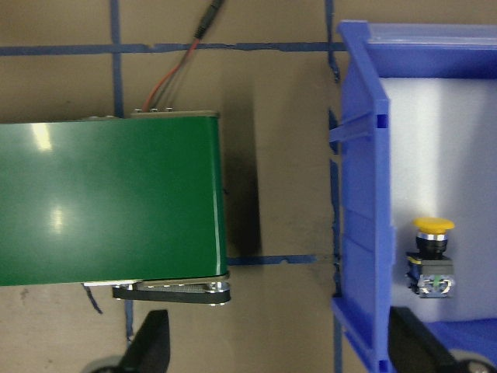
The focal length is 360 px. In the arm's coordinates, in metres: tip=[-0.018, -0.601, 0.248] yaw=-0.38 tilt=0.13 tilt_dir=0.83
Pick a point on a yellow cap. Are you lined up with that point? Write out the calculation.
Yellow cap: pixel (430, 225)
Going straight down, the gripper lands at: (253, 242)
Gap right in the image ≈ 0.173 m
Gap up in the image ≈ 0.021 m
Image right, in the arm's axes = (cos(yaw), sin(yaw)) = (cos(-0.38), sin(-0.38)) = (0.929, -0.371)
Image up, in the arm's axes = (-sin(yaw), cos(yaw)) = (0.371, 0.929)
Move = gap right × image right + gap up × image up = 0.173 × (0.929, -0.371) + 0.021 × (0.371, 0.929) = (0.169, -0.045) m
New position = tip + move = (-0.018, -0.601) + (0.169, -0.045) = (0.151, -0.646) m
Length of the move = √(0.169² + (-0.045)²) = 0.175 m
Lined up (within 0.02 m)? 0.175 ≥ 0.02, so no
